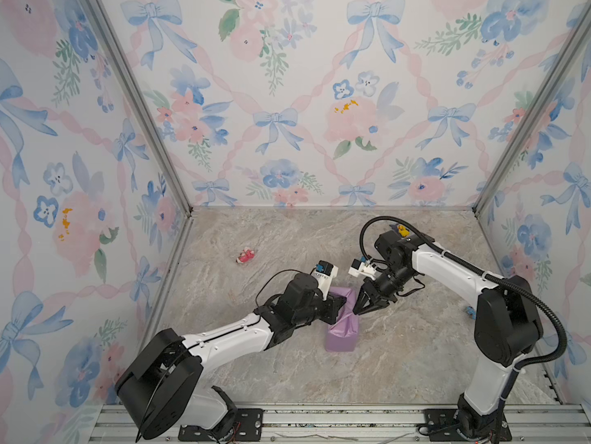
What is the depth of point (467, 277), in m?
0.553
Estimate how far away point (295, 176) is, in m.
1.180
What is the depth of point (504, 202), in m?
1.144
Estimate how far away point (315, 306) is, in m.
0.727
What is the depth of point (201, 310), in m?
0.959
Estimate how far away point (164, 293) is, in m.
1.021
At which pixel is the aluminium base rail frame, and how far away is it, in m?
(562, 427), 0.774 m
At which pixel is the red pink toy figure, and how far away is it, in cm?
(246, 254), 106.2 cm
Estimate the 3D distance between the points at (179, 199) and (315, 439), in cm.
95.3
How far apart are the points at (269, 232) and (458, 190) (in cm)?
77.7
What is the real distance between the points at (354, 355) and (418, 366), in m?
0.179
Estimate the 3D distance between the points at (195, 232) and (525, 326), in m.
1.065
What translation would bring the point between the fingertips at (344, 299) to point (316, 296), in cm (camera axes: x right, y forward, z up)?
-7.6, -7.5, 2.3
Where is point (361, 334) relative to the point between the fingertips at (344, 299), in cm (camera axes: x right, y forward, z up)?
6.0, 7.8, -11.9
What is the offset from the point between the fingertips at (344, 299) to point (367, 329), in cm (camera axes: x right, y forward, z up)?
7.7, 8.4, -10.7
